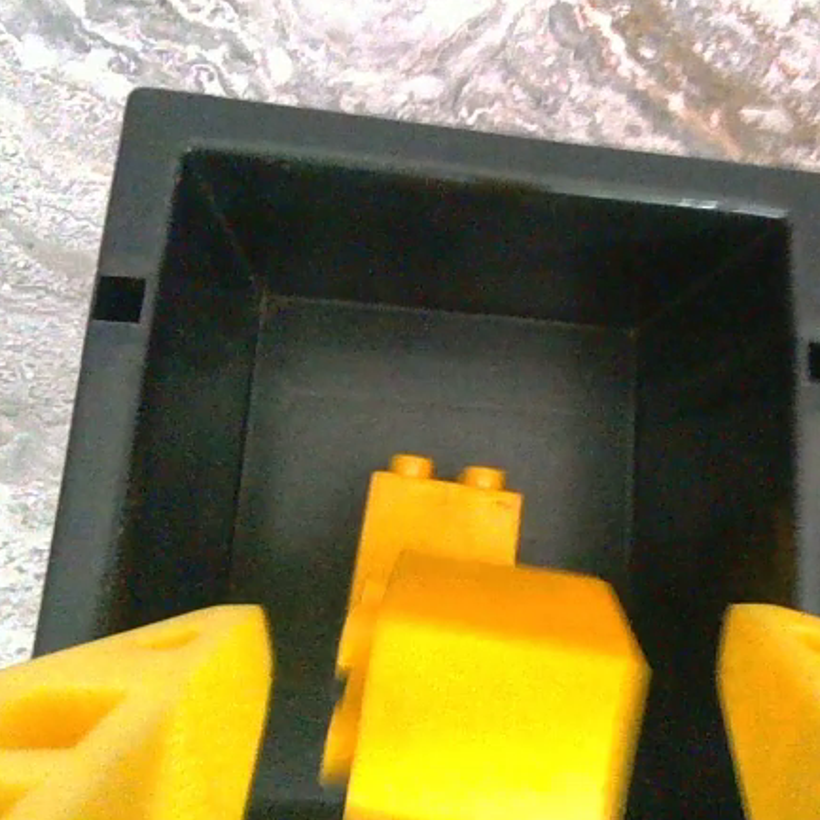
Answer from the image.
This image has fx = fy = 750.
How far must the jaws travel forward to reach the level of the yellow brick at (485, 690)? ~0.7cm
